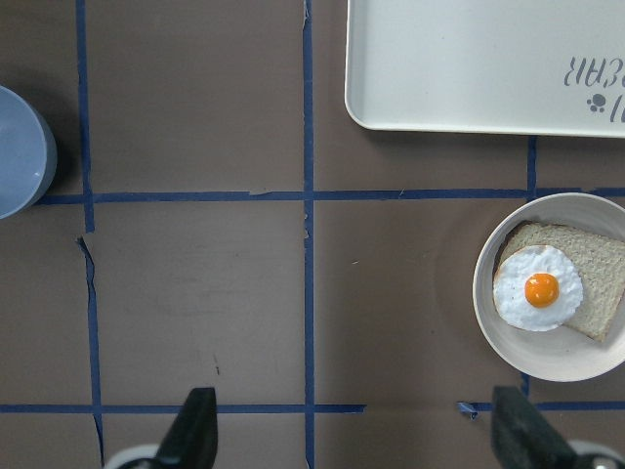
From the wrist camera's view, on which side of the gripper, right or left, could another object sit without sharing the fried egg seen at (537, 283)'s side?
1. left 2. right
1.

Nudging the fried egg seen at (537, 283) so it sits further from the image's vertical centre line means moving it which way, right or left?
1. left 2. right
2.

